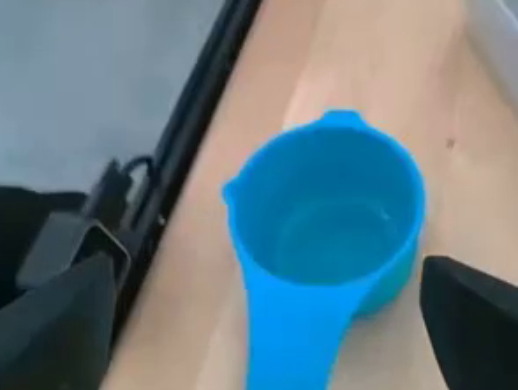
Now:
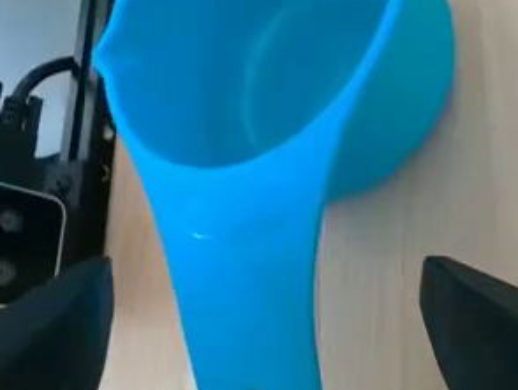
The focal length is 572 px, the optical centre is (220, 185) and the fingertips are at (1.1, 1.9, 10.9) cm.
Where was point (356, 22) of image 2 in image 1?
[364, 225]
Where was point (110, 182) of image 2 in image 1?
[154, 253]
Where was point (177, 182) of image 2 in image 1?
[269, 282]
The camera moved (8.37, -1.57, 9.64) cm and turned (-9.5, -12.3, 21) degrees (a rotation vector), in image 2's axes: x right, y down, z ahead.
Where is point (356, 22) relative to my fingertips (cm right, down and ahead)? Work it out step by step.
Same point in image 1: (364, 225)
Lens distortion: small
With the camera's turn undone = (364, 225) rotated by (9.5, 12.3, -21) degrees = (491, 48)
Shift in x = 491 - 356 = 135 px
Pixels from centre = 491 - 220 = 271 px
Depth = (focal length * move right - pixels from centre * move ahead) / shift = (572 * 8.37 - 271 * 9.64) / 135 = (4787.64 - 2612.44) / 135 = 2175.2 / 135 = 16.1 cm
Right of the camera = (x - centre x) * depth / focal length = (356 - 220) * 16.1 / 572 = 3.8 cm
Down from the camera = (y - centre y) * depth / focal length = (22 - 185) * 16.1 / 572 = -4.6 cm
From the fingertips = (right, down, depth) - fingertips = (3.8, -4.6, 16.1) - (1.1, 1.9, 10.9) = (2.7, -6.5, 5.2) cm
Would closing now pinch that exact spot? no
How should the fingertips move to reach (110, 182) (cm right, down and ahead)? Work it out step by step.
Same point in image 1: (154, 253)
Lens distortion: small
With the camera's turn undone = (154, 253) rotated by (9.5, 12.3, -21) degrees = (286, 156)
Shift in x = 286 - 110 = 176 px
Pixels from centre = 286 - 220 = 66 px
Depth = (focal length * move right - pixels from centre * move ahead) / shift = (572 * 8.37 - 66 * 9.64) / 176 = (4787.64 - 636.24) / 176 = 4151.4 / 176 = 23.6 cm
Right of the camera = (x - centre x) * depth / focal length = (110 - 220) * 23.6 / 572 = -4.5 cm
Down from the camera = (y - centre y) * depth / focal length = (182 - 185) * 23.6 / 572 = -0.1 cm
From the fingertips = (right, down, depth) - fingertips = (-4.5, -0.1, 23.6) - (1.1, 1.9, 10.9) = (-5.6, -2.0, 12.7) cm
Would closing now pinch that exact spot? no
